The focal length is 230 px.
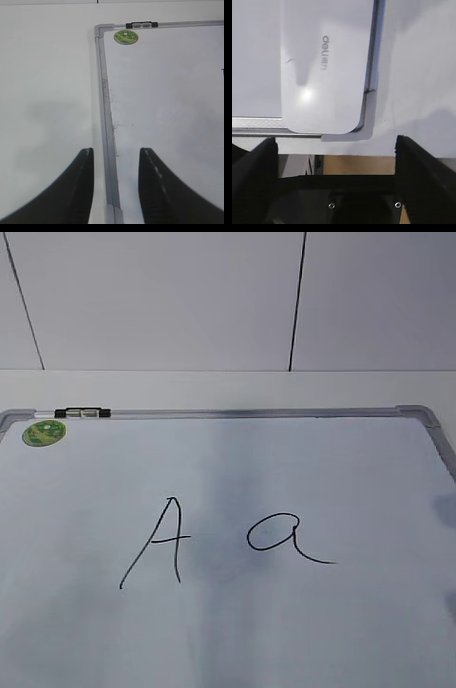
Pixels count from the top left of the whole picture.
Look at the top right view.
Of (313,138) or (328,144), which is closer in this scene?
(313,138)

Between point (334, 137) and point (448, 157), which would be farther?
point (448, 157)

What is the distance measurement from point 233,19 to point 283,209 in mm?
199

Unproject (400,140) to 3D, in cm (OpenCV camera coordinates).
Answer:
(2.8, 1.4, 11.4)

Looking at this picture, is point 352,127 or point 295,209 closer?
point 352,127

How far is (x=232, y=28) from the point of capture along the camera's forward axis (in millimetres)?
181

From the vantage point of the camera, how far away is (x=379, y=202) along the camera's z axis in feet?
0.855

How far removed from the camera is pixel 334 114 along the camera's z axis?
177 millimetres

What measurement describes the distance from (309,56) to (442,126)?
0.155 metres

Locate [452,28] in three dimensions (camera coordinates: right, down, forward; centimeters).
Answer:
(9.5, -7.3, 20.1)

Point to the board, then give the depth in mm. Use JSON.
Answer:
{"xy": [234, 56], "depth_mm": 187}

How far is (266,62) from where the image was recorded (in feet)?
0.627

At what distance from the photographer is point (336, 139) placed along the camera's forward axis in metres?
0.207

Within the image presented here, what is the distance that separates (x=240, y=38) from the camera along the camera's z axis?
0.183 meters

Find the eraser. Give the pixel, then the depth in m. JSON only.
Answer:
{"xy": [323, 70], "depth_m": 0.160}

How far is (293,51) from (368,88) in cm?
7.3

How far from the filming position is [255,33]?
18.3 cm

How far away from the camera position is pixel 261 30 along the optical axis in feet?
0.600
